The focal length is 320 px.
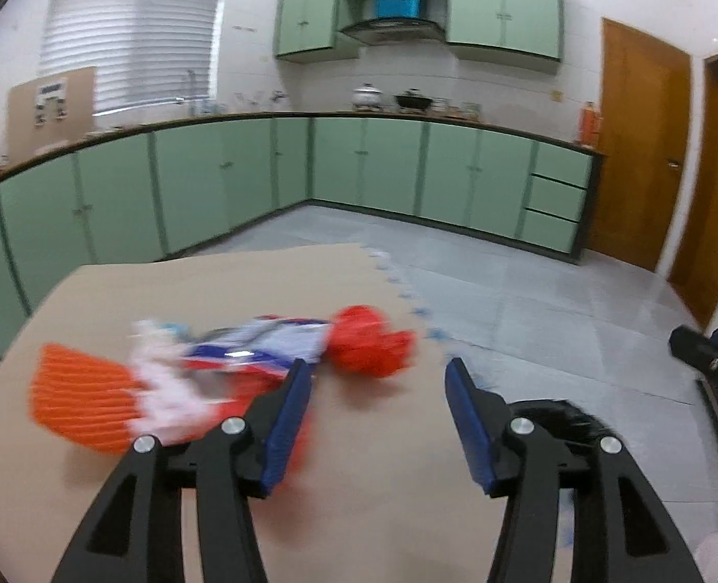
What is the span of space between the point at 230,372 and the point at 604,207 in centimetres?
275.5

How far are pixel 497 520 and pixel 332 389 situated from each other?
152mm

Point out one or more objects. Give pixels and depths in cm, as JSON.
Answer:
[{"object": "red-white-blue wrapper", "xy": [259, 346], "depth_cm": 19.9}, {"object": "red bag", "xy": [372, 341], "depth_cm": 22.5}, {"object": "counter", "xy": [223, 282], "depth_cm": 37.3}]

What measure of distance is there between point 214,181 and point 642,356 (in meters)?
2.408

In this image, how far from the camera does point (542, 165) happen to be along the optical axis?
160.6 centimetres

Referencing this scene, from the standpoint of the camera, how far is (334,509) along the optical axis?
150mm

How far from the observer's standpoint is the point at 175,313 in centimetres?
31.2

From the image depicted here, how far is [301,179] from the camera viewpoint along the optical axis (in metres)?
2.386

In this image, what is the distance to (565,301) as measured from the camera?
1348 mm

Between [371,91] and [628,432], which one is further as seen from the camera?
[371,91]

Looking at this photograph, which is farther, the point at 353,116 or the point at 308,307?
the point at 353,116

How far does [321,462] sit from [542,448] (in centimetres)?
15.1

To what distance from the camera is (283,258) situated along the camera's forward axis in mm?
430

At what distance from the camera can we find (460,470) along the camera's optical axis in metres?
0.171

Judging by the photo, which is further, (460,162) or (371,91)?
(371,91)

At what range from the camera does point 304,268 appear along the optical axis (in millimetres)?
406

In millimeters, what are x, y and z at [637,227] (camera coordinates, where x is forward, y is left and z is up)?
(1792, -2265, 529)

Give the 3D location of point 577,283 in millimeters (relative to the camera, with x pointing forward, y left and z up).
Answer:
(1533, -1272, 49)
